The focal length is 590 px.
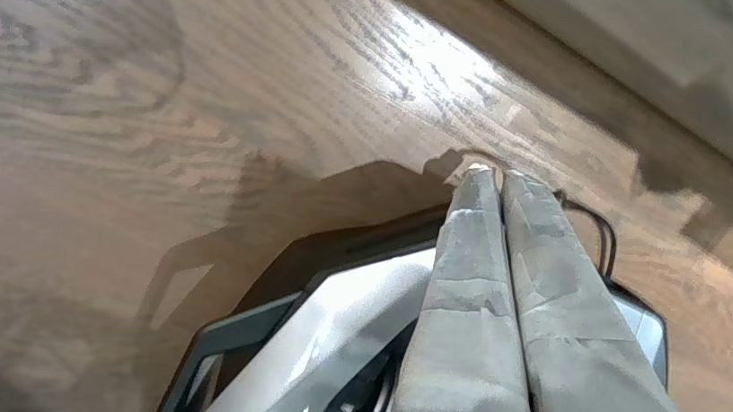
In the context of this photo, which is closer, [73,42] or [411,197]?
[73,42]

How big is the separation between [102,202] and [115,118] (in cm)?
9.8

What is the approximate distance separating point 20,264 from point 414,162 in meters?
0.463

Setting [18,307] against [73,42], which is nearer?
[73,42]

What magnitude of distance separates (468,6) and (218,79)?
28.9 cm

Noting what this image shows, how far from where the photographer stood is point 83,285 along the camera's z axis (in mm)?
729

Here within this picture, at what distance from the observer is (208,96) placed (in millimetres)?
662

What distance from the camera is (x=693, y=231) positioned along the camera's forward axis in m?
0.773

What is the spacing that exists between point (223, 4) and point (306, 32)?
0.088 metres

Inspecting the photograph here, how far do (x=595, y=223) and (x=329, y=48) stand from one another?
1.361 ft

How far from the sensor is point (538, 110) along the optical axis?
2.305 ft

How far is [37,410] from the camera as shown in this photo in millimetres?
785

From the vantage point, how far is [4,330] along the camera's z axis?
741mm

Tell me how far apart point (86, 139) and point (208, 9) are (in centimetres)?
19.2

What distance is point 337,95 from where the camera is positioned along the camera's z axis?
2.211 ft

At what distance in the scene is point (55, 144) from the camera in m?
0.666

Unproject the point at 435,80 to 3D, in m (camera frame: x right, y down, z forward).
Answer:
(0.085, -0.148, 0.680)

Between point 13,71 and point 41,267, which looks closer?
point 13,71

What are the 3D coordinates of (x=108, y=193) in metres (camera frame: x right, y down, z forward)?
(-0.281, -0.014, 0.689)

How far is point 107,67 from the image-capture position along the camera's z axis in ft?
2.114

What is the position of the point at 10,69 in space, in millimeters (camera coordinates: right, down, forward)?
(-351, -137, 637)
